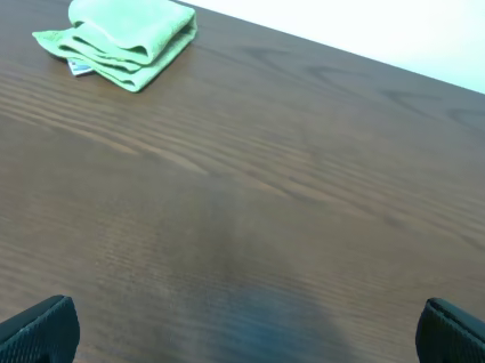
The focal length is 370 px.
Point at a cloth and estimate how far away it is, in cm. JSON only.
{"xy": [131, 31], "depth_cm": 39.3}
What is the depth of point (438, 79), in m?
0.607
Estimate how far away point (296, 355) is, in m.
0.229
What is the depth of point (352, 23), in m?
0.571
